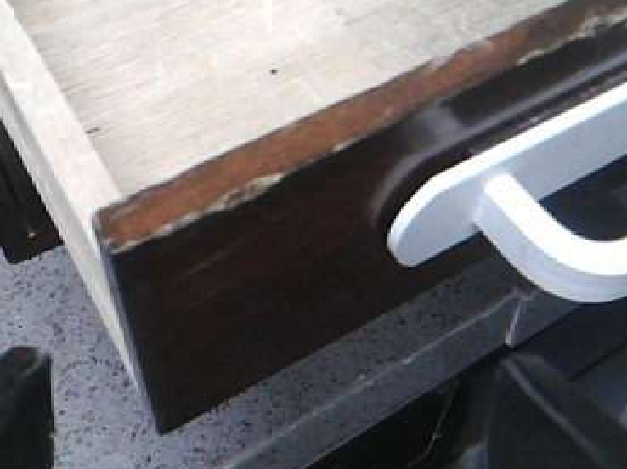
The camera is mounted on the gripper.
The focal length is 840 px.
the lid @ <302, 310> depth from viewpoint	No lid visible.
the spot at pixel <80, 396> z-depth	31.8 centimetres.
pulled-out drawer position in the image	<289, 259>
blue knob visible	No.
